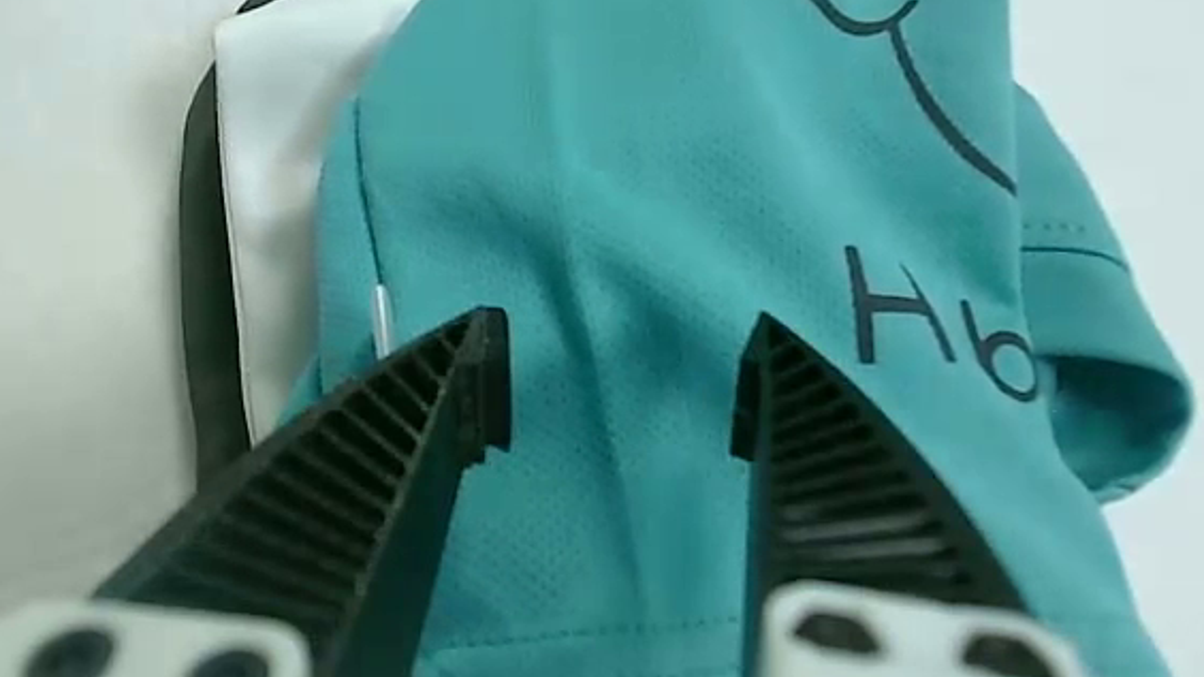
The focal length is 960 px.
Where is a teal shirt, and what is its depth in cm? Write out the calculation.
Location: (690, 118)
Edges: (319, 300), (1138, 300)
Span in pixels = 1138 - 319 = 819 px
True span ~ 13.8 cm
Distance from the camera = focal length * true span / span in pixels = 960 * 13.8 / 819 = 16.2 cm
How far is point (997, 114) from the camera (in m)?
0.168
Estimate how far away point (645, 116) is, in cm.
15.3
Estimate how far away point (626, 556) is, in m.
0.132
